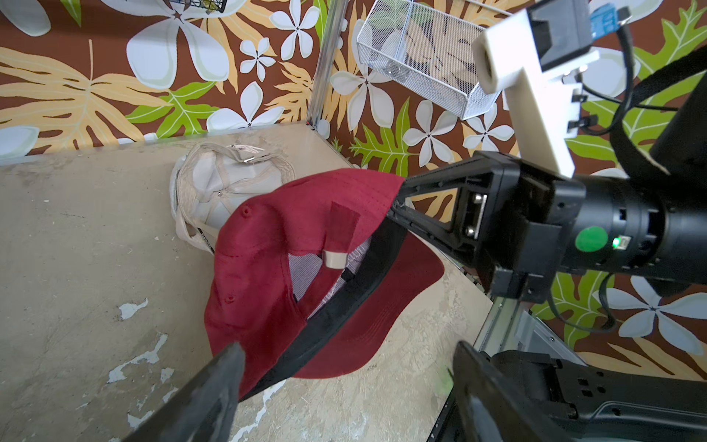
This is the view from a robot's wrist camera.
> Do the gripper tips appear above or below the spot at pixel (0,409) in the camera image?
In the camera image, the gripper tips are above the spot at pixel (0,409).
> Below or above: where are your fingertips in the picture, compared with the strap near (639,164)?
In the picture, the fingertips are below the strap near (639,164).
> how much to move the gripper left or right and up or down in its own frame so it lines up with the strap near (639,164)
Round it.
You'd move 7 inches right and 2 inches up.
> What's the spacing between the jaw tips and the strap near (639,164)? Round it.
Distance is 8 inches.
